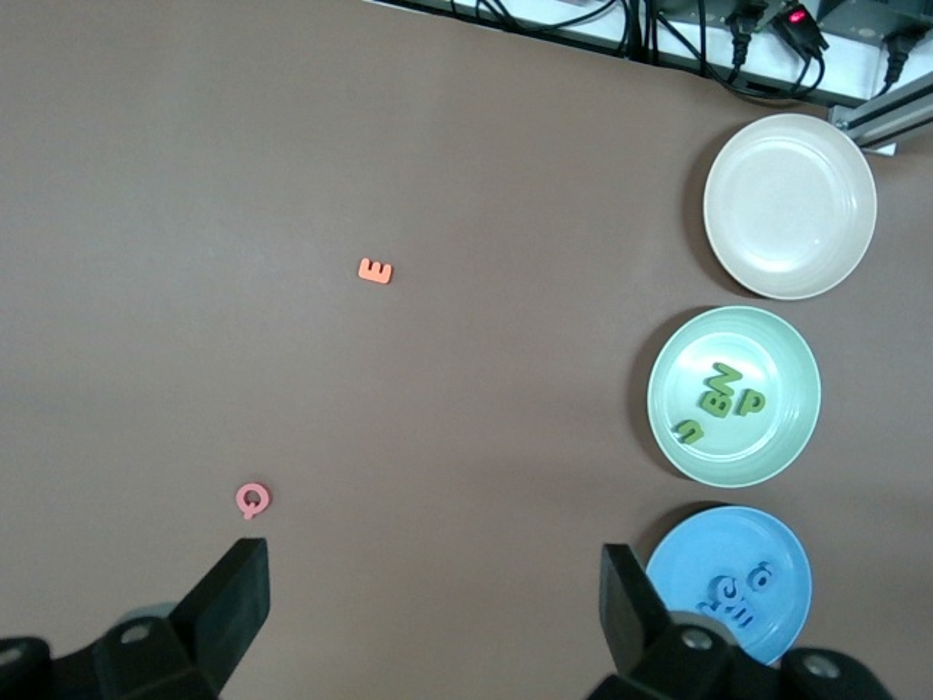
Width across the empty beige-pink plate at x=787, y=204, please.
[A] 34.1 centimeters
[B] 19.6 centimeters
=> [B] 19.6 centimeters
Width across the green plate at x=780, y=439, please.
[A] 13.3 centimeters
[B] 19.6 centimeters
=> [B] 19.6 centimeters
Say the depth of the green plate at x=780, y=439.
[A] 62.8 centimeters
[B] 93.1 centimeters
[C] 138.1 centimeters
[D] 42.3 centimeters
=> [A] 62.8 centimeters
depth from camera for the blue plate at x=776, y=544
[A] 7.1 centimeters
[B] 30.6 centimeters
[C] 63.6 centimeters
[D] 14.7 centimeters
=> [C] 63.6 centimeters
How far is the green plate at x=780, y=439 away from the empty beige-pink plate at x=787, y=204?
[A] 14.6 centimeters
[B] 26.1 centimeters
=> [B] 26.1 centimeters
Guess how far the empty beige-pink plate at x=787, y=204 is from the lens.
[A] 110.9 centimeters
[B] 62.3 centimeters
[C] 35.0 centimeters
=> [B] 62.3 centimeters
